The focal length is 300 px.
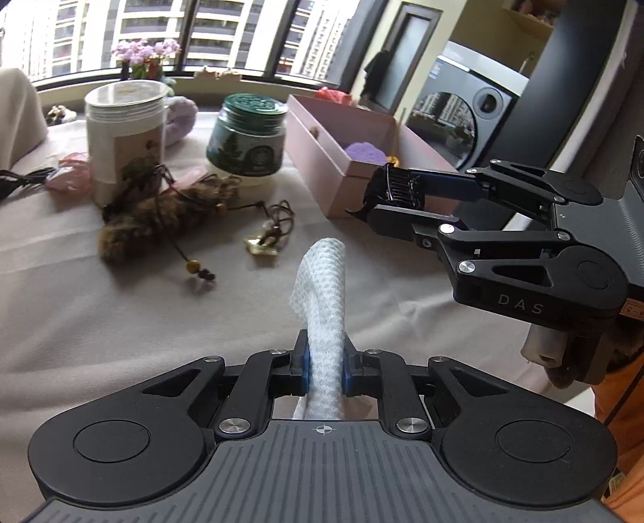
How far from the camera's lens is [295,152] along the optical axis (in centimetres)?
34.9

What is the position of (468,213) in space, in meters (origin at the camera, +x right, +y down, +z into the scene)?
(0.770, -0.279, 1.475)

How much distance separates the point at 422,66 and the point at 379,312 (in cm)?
195.8

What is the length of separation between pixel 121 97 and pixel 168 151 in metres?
0.143

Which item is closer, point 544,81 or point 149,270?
point 149,270

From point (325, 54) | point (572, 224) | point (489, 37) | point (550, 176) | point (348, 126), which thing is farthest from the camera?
point (325, 54)

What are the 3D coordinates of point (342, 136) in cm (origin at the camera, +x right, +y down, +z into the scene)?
(2.7, -20.2, 44.2)

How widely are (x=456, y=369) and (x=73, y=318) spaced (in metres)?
0.205

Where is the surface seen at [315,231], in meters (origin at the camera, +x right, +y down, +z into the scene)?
(-0.009, -0.031, 0.273)

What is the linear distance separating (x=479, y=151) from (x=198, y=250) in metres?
1.522

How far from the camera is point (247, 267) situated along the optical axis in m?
0.217

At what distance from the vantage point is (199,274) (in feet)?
0.629

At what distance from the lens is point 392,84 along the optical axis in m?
1.822

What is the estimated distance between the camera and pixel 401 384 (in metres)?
0.080

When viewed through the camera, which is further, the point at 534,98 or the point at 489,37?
the point at 489,37

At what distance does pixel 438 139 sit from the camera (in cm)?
152.2

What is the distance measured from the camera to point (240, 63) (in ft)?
5.705

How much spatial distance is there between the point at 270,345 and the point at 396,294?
12.0 cm

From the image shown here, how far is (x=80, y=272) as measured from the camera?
15.9 cm

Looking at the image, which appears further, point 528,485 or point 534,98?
point 534,98

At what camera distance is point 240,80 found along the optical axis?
1721 mm

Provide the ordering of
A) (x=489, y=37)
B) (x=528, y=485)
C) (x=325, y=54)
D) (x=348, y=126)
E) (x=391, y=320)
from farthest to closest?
(x=325, y=54), (x=489, y=37), (x=348, y=126), (x=391, y=320), (x=528, y=485)

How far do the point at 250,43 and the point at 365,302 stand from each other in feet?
7.206
